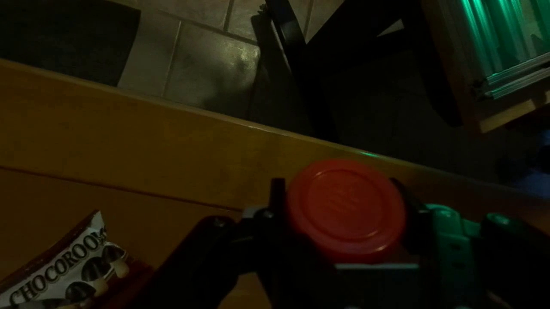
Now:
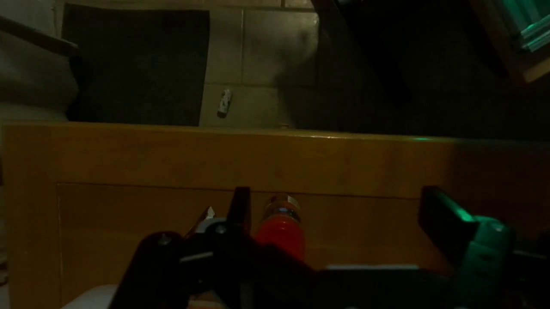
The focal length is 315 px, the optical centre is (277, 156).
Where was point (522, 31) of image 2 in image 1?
[488, 77]
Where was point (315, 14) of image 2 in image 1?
[257, 48]
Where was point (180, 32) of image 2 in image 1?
[99, 23]
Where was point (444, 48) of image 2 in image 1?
[371, 110]
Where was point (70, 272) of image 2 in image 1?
out of view
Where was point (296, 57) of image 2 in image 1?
[230, 84]
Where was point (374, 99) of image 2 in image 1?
hidden
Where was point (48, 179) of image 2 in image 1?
out of view
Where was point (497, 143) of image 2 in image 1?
[475, 183]
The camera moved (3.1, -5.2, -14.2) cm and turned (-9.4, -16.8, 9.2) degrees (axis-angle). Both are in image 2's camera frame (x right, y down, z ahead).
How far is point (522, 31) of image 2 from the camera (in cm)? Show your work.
Match in image 1: (488, 77)
Lens distortion: small
Without the rotation = (488, 77) rotated by (9.4, 16.8, -9.2) degrees = (659, -74)
Shift in x = 659 - 522 = 137 px
Pixels from centre = 659 - 277 = 382 px
Depth = (focal length · move right - pixels from centre · move ahead) / shift = (315 · 3.1 - 382 · (-14.2)) / 137 = (976.5 - (-5424.4)) / 137 = 6400.9 / 137 = 46.7 cm
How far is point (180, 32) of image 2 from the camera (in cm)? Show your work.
Match in image 1: (99, 23)
Lens distortion: small
Without the rotation = (99, 23) rotated by (9.4, 16.8, -9.2) degrees = (177, 1)
Shift in y = 1 - 32 = -31 px
Pixels from centre = 1 - 156 = -155 px
Depth = (focal length · move down - pixels from centre · move ahead) / shift = (315 · (-5.2) - (-155) · (-14.2)) / (-31) = (-1638 - 2201) / (-31) = -3839 / (-31) = 123.8 cm
